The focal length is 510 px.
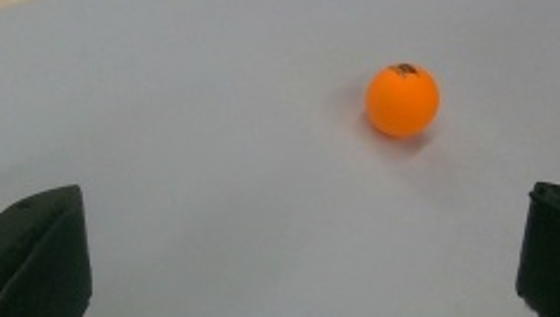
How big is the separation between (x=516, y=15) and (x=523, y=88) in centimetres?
9.0

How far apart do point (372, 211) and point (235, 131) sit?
0.278 feet

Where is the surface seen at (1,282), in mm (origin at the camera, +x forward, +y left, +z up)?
(65, 37, -16)

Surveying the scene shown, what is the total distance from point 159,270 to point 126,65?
13.5 centimetres

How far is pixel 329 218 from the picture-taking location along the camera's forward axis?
0.257m

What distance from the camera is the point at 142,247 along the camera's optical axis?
22.7 centimetres

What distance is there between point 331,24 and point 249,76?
8.6cm

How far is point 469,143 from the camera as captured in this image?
1.020 feet

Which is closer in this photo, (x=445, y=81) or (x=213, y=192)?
(x=213, y=192)

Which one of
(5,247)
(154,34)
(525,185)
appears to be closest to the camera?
(5,247)

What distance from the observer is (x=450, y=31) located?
1.255 feet

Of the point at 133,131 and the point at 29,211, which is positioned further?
the point at 133,131

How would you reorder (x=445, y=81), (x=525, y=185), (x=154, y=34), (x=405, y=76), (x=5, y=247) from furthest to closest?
(x=445, y=81) → (x=154, y=34) → (x=525, y=185) → (x=405, y=76) → (x=5, y=247)

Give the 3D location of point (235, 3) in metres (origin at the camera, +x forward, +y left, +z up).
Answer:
(0.355, 0.031, 0.106)

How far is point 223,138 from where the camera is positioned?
27.7 centimetres

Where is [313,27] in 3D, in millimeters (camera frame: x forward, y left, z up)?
(355, -22, 89)

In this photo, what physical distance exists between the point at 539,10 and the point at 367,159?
242mm

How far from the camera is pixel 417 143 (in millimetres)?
303

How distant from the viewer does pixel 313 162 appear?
0.278 m

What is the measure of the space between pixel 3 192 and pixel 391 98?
198mm

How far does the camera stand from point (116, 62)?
299 millimetres

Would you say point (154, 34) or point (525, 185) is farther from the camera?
point (154, 34)

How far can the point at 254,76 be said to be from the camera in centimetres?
31.2
